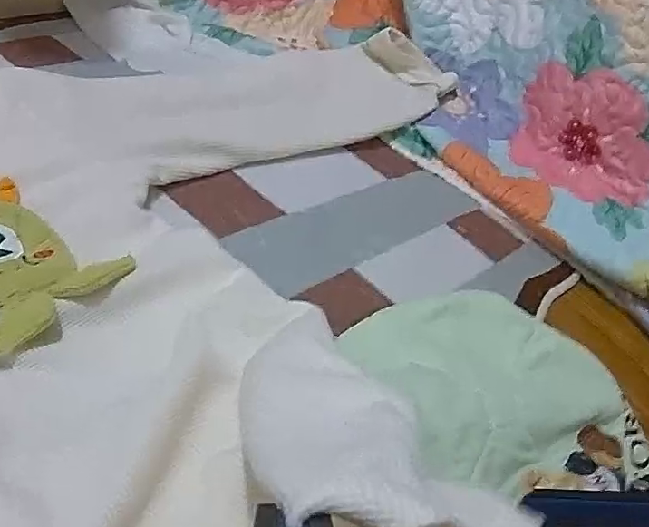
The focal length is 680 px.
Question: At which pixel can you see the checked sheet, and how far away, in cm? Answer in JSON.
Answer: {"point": [343, 220], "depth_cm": 51.4}

